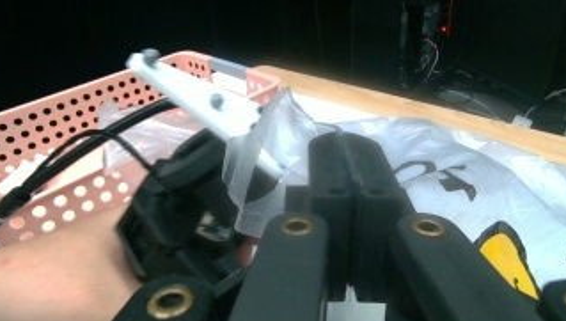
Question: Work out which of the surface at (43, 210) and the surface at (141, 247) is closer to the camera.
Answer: the surface at (141, 247)

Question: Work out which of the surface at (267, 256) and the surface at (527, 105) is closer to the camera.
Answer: the surface at (267, 256)

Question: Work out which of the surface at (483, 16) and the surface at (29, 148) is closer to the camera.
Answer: the surface at (29, 148)

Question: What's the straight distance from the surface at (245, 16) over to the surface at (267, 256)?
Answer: 155.5 centimetres

